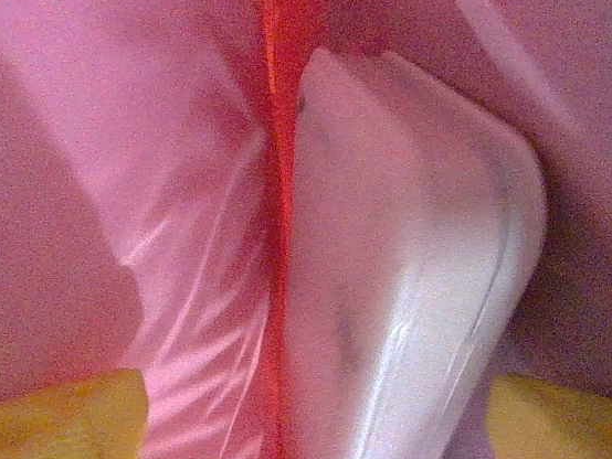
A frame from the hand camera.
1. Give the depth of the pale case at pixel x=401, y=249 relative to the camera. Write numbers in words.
seven centimetres
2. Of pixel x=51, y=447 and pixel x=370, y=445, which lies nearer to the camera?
pixel x=51, y=447
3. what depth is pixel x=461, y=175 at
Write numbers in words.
seven centimetres
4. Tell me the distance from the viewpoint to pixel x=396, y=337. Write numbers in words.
seven centimetres
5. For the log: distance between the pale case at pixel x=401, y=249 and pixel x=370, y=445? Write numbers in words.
five centimetres
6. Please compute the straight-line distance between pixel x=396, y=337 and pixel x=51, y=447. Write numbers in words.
six centimetres
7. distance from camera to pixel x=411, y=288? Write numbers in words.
seven centimetres
